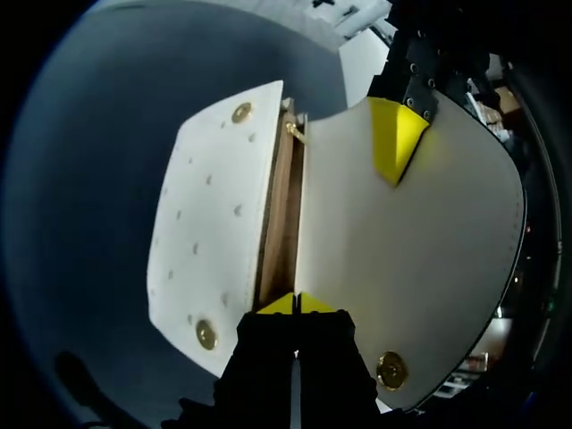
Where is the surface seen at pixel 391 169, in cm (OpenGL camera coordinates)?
(4.7, 2.6, -8.2)

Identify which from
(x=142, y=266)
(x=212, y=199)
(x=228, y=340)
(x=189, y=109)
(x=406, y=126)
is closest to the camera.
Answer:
(x=406, y=126)

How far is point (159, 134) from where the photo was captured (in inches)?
6.55

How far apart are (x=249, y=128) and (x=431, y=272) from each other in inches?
5.05

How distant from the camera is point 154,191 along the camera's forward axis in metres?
0.165

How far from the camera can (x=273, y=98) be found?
109 mm

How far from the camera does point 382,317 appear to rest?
78 mm

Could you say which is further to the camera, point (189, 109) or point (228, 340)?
point (189, 109)

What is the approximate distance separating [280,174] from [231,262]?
5.6 centimetres

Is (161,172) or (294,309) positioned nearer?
(294,309)

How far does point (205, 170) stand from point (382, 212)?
0.386 ft

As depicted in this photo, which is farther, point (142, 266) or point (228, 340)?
point (142, 266)

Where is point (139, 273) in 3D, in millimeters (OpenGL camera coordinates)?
(-168, -55, -148)

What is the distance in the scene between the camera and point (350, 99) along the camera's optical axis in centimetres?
37.3

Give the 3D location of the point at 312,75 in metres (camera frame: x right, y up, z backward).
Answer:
(0.037, 0.323, -0.326)

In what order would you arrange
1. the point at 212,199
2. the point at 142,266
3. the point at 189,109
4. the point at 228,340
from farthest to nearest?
the point at 189,109, the point at 142,266, the point at 212,199, the point at 228,340

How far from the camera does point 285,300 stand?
0.319 ft

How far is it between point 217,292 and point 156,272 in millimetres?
83

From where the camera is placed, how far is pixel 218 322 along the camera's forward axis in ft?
0.299

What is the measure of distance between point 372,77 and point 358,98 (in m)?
0.068

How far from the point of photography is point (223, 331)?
0.088 metres

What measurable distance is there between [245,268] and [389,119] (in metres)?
0.098

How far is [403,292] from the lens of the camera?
0.072 meters
